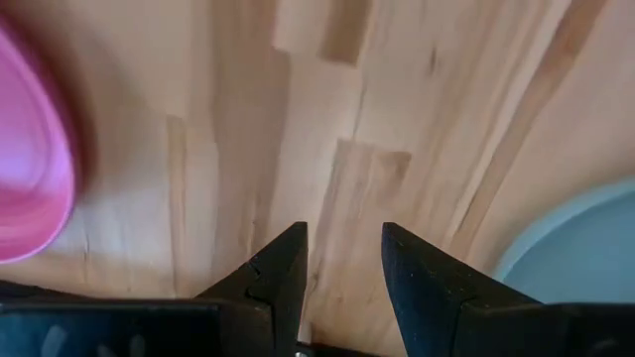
Would the sage green plate at pixel (x=585, y=247) be on the right or left hand side of a person looking over the camera's shoulder?

right

Which side of the image, right or left, is nearer to the sage green plate at pixel (x=585, y=247)?

right

To move the magenta plate at pixel (x=29, y=170) away from the middle of the image, do I slide it right or left?

left

